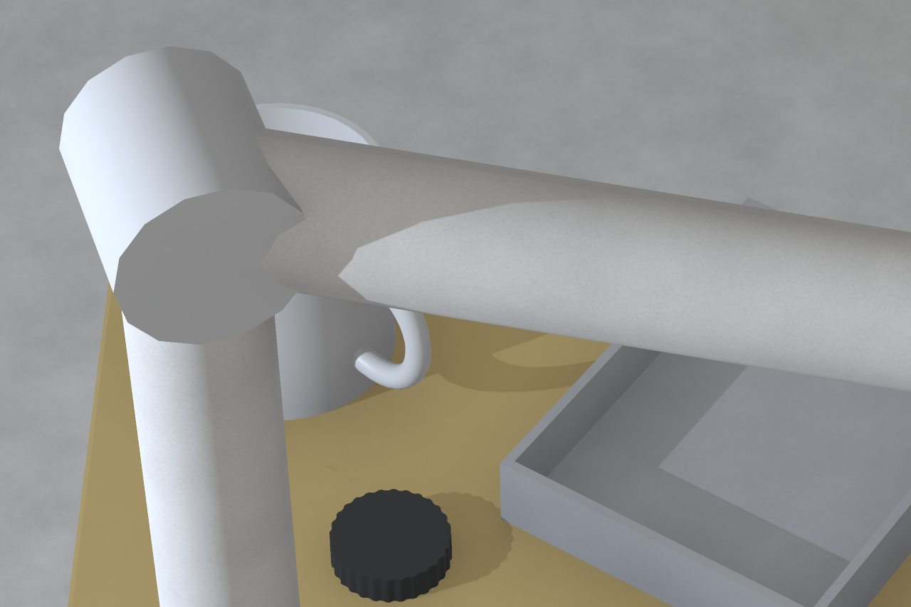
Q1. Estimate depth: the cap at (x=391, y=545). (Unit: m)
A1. 1.36 m or so.

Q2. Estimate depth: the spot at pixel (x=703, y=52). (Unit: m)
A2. 2.91 m or so.

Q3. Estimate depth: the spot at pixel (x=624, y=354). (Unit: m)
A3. 1.41 m or so.

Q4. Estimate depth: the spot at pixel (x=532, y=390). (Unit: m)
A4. 1.43 m or so.

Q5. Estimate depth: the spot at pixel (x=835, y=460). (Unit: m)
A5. 1.40 m or so.

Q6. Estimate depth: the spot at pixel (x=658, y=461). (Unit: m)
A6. 1.40 m or so.

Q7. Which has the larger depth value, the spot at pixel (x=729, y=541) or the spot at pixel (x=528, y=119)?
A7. I'd go with the spot at pixel (x=528, y=119).

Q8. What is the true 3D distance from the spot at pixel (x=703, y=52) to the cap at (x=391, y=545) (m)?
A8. Straight line: 1.59 m.

